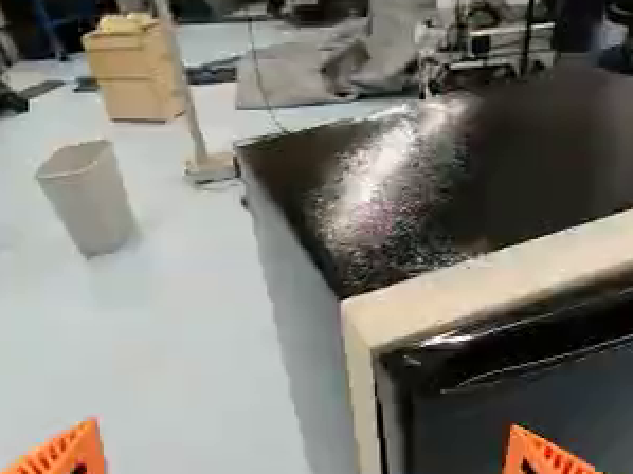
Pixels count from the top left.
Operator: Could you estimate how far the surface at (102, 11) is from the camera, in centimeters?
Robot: 663.0 centimeters
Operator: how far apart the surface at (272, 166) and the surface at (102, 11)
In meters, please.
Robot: 7.099 meters
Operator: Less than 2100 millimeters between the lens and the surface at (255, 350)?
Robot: Yes
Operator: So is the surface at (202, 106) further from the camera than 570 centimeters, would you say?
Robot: No
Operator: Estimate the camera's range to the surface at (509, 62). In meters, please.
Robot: 2.330 meters
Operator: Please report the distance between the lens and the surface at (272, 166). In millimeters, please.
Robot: 541 millimeters
